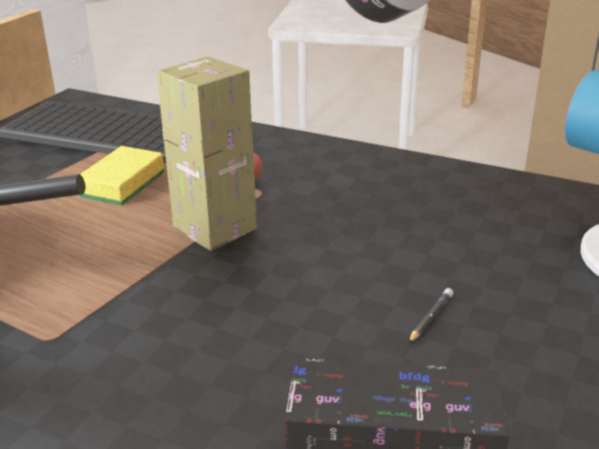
What depth would a depth sensor at the camera report for the pencil at pixel (430, 314)?

77.5 centimeters.

Does the box at pixel (209, 150) sit beyond the 150 centimeters mark from the camera?

Nope.

The spot at pixel (274, 227) vs the spot at pixel (24, 132): is the first one farther from the camera?

Nope.

How far apart, point to point, are the box at pixel (209, 150) and the spot at pixel (173, 162)?

6.6 centimeters.

How far away does the sponge at pixel (122, 175) sit from the point where this was shot?

100.3 centimeters.

What's the camera depth reading for the spot at pixel (330, 412)?

58.9 centimeters.

I want the one farther from the camera, the spot at pixel (29, 175) or the spot at pixel (229, 216).

The spot at pixel (29, 175).

Camera distance of the spot at pixel (173, 162)?

88.3 centimeters.

